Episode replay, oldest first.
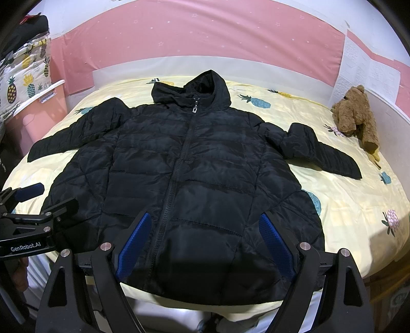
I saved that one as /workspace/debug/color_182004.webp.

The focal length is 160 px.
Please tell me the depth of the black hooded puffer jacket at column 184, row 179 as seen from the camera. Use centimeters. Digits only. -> 26.0
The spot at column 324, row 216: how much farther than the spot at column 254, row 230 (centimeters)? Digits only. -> 4.0
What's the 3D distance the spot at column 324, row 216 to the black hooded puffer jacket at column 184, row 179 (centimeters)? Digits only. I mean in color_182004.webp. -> 29.4
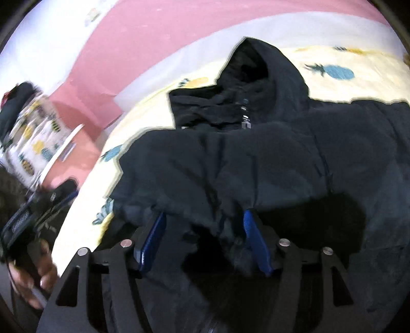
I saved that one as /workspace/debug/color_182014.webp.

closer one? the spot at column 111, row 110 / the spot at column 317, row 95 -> spot at column 317, row 95
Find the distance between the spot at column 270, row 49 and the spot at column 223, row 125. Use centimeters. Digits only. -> 17.5
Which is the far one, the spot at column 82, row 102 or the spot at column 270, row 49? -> spot at column 82, row 102
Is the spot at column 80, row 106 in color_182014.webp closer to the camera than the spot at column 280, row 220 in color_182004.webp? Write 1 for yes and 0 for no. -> 0
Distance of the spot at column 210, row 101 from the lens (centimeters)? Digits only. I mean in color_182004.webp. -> 50.0
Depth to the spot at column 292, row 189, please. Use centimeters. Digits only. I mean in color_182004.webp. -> 25.1
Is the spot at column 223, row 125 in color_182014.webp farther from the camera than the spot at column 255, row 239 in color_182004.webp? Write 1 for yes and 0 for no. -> 1
